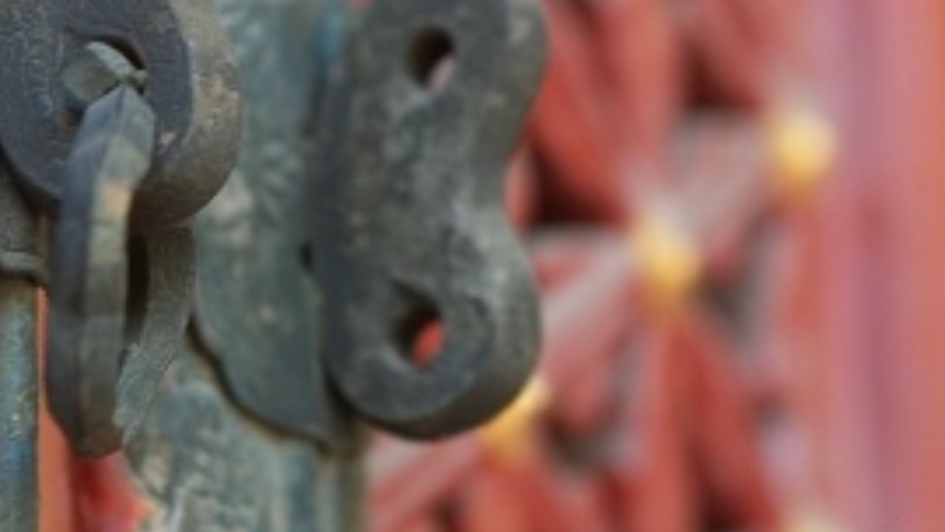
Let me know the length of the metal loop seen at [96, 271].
End to end, the metal loop seen at [96, 271] spans about 6.4 cm.

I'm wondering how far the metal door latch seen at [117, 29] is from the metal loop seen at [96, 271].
The estimated distance from the metal door latch seen at [117, 29] to the metal loop seen at [96, 271] is 5.2 cm.

